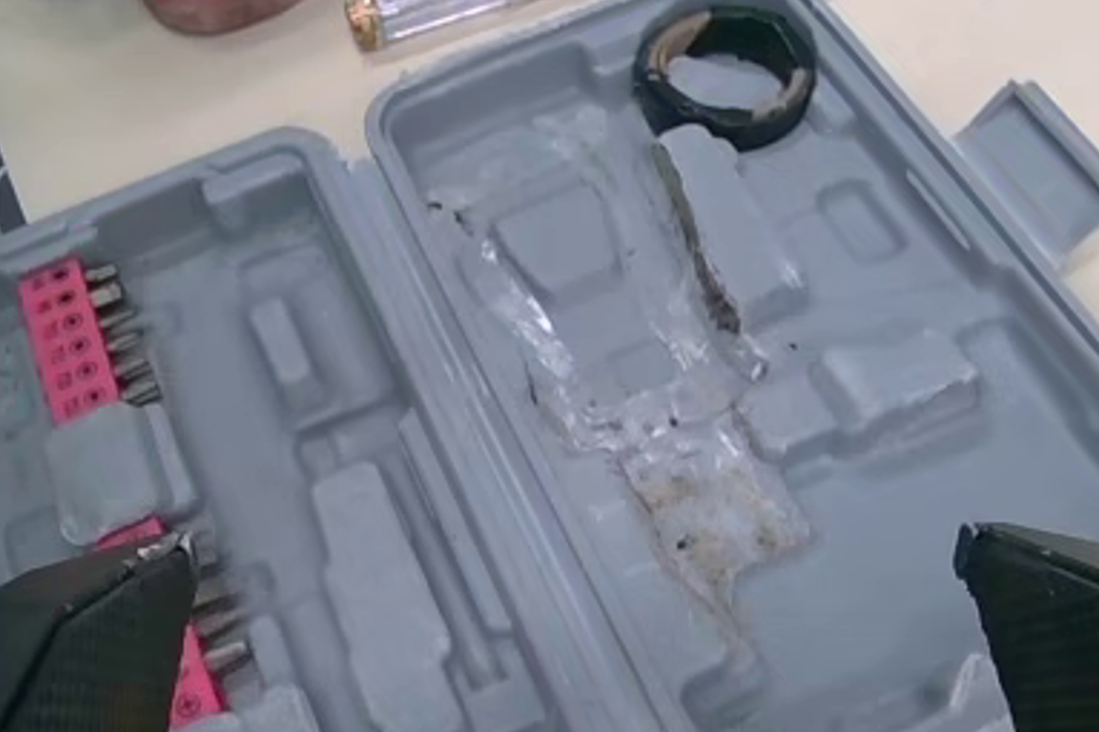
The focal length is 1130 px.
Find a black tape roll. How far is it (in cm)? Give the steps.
Pixel: (756, 35)
Edge pixels: (635, 77), (816, 77)
Apparent size = 816 - 635 = 181 px
Actual size ≈ 4.5 cm
Distance = focal length * actual size / apparent size = 1130 * 4.5 / 181 = 28.1 cm
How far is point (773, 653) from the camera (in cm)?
21.6
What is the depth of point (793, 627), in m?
0.219
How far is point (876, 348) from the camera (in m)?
0.242
